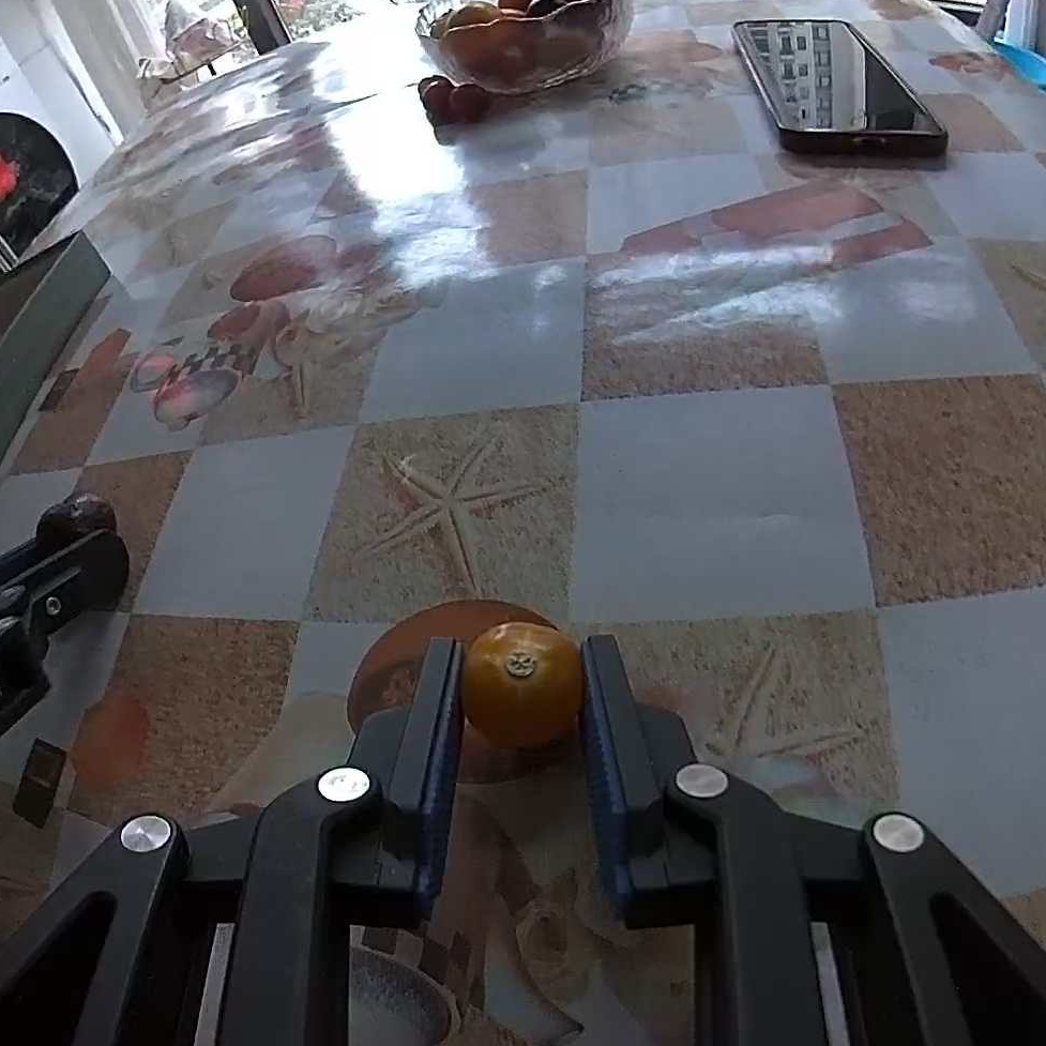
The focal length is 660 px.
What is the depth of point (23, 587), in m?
0.136
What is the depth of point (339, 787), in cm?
7.3
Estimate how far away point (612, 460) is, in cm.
15.8
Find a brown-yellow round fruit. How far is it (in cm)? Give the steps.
Pixel: (518, 668)
Edge pixels: (521, 623), (521, 747)
Apparent size = 747 - 623 = 124 px
Actual size ≈ 2.2 cm
Distance = focal length * actual size / apparent size = 660 * 2.2 / 124 = 11.7 cm
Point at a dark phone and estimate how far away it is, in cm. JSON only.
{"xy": [828, 88], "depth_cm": 23.0}
